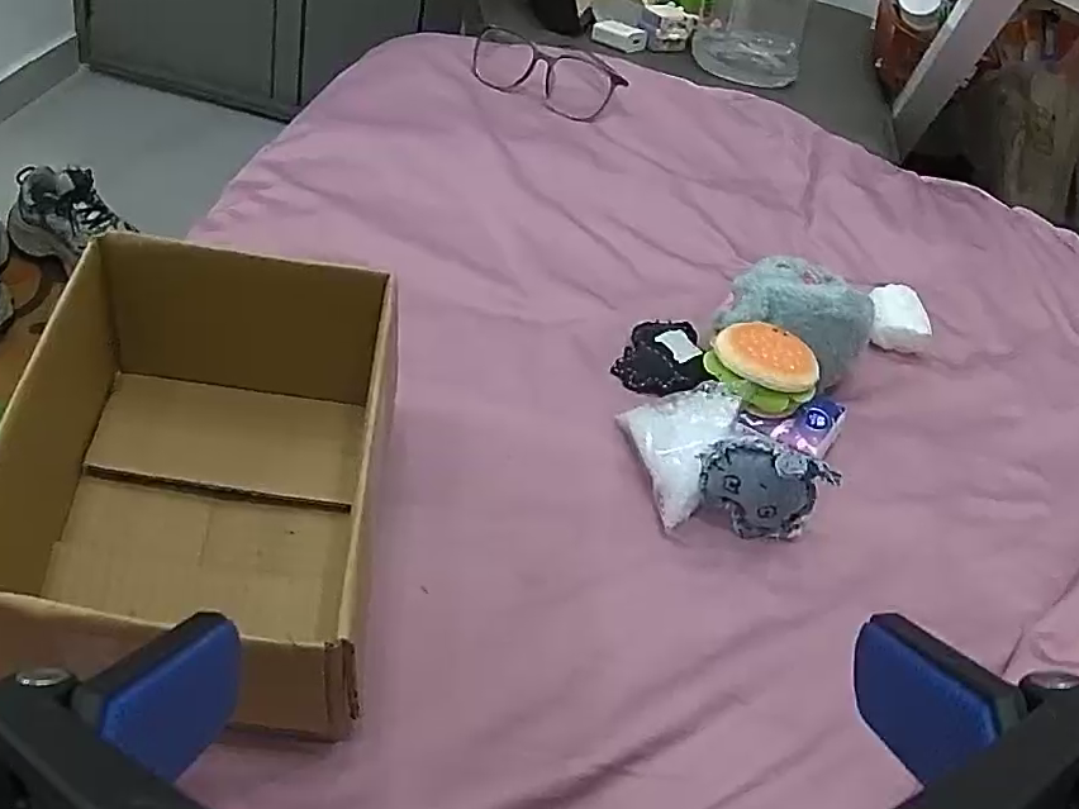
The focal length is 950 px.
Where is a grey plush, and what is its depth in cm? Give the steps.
Location: (789, 291)
Edge pixels: (732, 284), (864, 348)
Span in the image = sqrt((864 - 732)^2 + (348 - 284)^2) = 147 px
True span ≈ 8.8 cm
Distance = focal length * true span / span in the image = 950 * 8.8 / 147 = 56.9 cm
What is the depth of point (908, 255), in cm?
68.9
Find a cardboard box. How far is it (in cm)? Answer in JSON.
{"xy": [198, 417], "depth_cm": 47.0}
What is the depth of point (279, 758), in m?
0.358
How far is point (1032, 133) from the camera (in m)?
1.030
